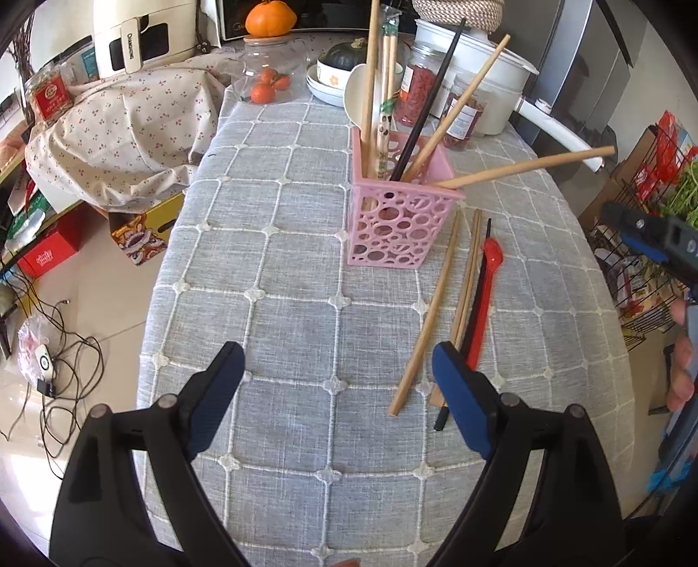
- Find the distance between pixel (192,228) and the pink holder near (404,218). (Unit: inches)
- 8.2 inches
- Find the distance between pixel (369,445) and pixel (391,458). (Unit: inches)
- 0.8 inches
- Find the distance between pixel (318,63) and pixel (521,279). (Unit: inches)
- 17.3 inches
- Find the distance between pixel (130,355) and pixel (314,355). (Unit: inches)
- 20.9 inches
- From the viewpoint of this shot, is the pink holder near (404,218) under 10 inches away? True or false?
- true
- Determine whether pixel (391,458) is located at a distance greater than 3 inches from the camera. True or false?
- true
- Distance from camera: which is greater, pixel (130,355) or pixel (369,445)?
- pixel (130,355)
